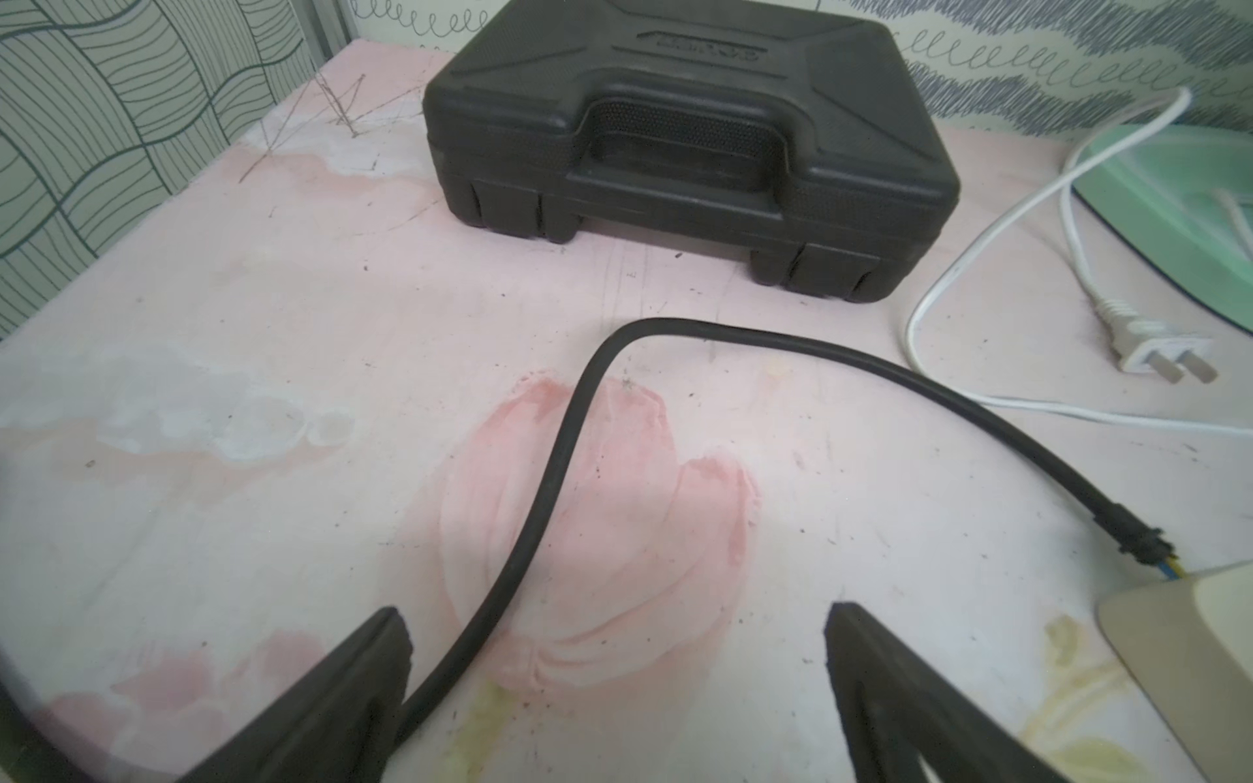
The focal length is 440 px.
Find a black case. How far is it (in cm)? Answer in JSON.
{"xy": [724, 121], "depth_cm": 20.7}
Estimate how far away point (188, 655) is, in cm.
13.0
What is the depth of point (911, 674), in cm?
7.1
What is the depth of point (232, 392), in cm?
18.0
